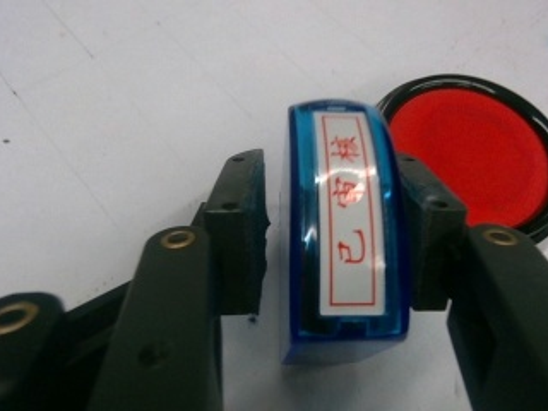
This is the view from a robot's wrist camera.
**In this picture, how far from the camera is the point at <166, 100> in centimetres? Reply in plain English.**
Approximately 14.2 centimeters.

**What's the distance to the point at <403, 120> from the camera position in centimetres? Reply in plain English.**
Its depth is about 12.3 centimeters.

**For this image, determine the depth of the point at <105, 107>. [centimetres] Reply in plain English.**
Maybe 14.0 centimeters.

